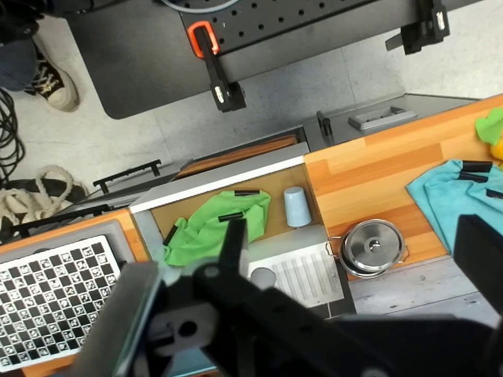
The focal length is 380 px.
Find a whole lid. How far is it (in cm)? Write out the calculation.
Position in the image: (373, 244)
Opposite edges: (354, 265), (394, 225)
Size in the image = sqrt((394 - 354)**2 + (265 - 225)**2) = 57 px
Actual size ~ 9.7 cm
Depth = focal length * actual size / size in the image = 380 * 9.7 / 57 = 64.7 cm
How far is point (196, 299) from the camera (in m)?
0.111
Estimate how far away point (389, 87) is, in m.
1.174
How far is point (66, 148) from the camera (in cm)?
129.4
